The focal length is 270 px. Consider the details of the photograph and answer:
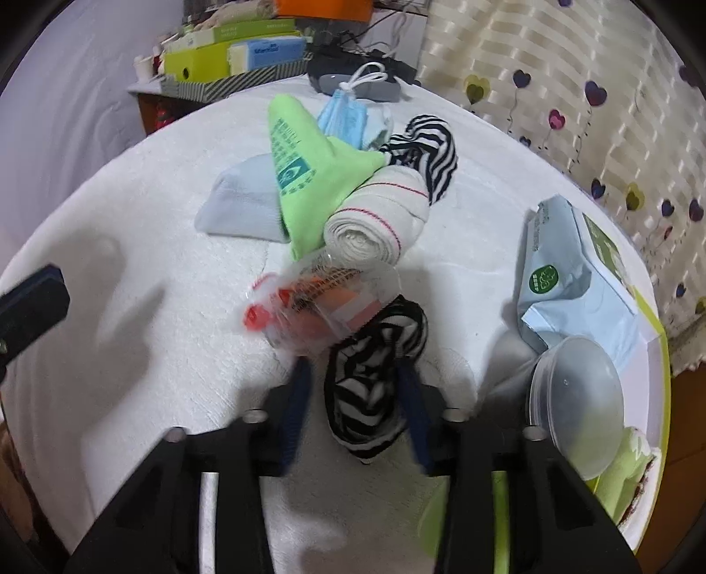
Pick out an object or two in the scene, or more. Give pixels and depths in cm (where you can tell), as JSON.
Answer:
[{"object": "pale blue wipes pack", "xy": [569, 274], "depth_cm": 12.6}, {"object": "clear plastic lidded tub", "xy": [578, 398]}, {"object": "green cloth", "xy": [305, 186], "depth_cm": 12.9}, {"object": "black-and-white striped sock", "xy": [371, 389], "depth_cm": 10.9}, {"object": "rolled cream bandage", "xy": [375, 221], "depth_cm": 13.2}, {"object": "pale blue sock", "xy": [238, 203], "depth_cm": 13.5}]

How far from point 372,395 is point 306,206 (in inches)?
3.80

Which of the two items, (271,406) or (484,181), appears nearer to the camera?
(271,406)

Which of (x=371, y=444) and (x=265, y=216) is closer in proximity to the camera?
(x=371, y=444)

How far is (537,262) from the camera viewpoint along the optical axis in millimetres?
163

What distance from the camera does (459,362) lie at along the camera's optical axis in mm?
145

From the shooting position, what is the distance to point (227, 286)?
0.148 meters

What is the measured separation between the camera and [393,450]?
11.6 cm

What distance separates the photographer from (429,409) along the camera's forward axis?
3.20 inches

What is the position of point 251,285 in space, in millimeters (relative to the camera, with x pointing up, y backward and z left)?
(6, -151, 58)

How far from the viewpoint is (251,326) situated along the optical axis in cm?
12.6

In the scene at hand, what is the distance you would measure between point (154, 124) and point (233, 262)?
40.63 inches

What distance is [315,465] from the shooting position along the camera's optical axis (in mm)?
108

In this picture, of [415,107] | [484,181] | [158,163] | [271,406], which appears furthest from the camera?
[415,107]

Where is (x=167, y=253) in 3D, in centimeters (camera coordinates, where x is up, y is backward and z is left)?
(2.9, -15.3, 12.5)

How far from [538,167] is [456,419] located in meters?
0.436

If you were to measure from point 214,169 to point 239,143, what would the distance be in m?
0.049

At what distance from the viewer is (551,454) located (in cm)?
5.3
